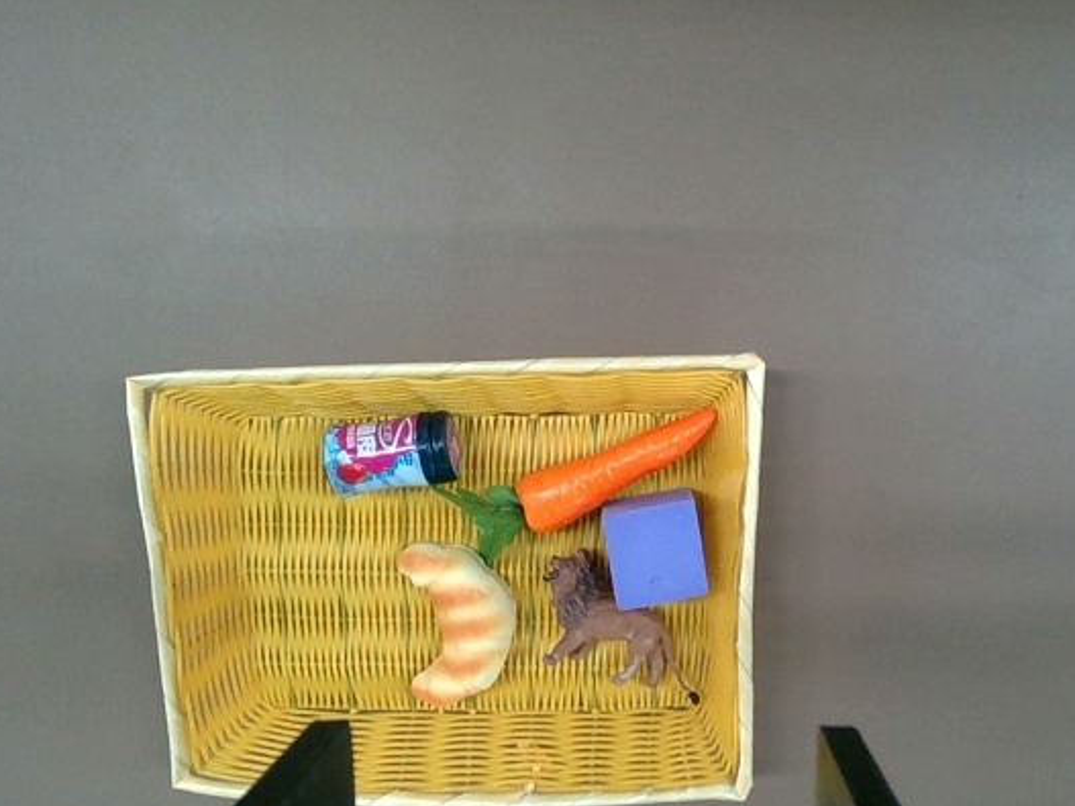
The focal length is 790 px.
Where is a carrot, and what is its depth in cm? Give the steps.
Location: (555, 494)
Endpoints: (523, 509), (697, 444)
Span in pixels = √((697 − 523)² + (509 − 444)²) = 186 px
Physical span ≈ 11.9 cm
Depth = focal length × physical span / span in pixels = 790 × 11.9 / 186 = 50.5 cm
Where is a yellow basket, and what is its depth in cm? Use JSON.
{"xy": [288, 617], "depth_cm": 55.5}
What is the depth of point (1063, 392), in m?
0.535
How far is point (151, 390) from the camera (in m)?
0.468
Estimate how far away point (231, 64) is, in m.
0.514
